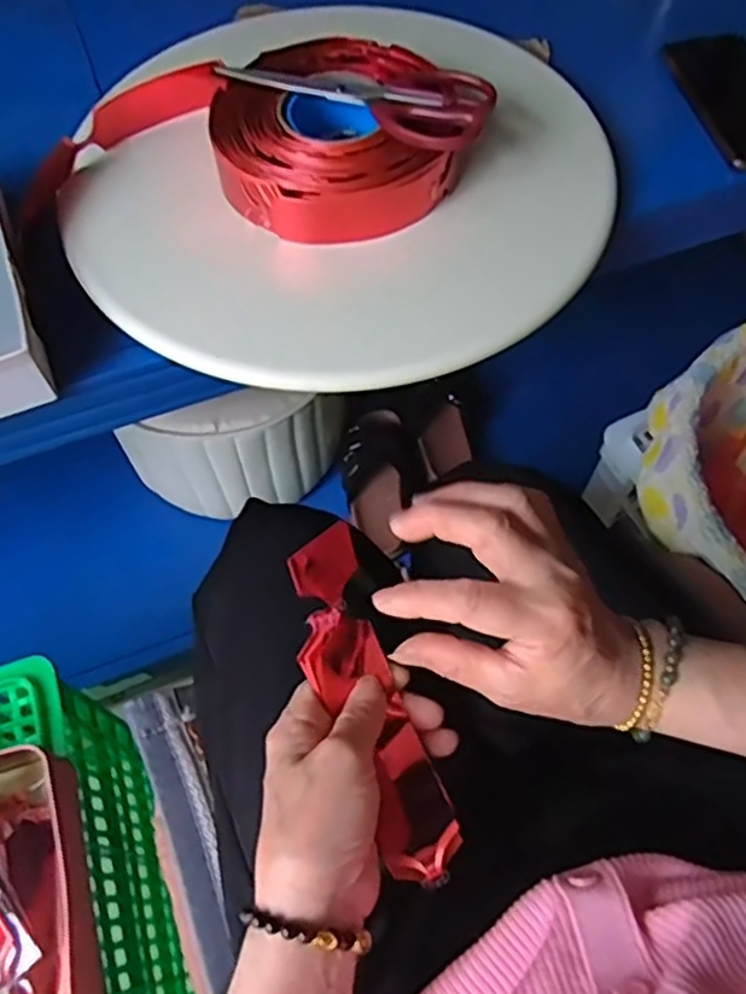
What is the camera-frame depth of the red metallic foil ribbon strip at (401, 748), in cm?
35.6
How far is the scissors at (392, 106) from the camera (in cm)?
54.3
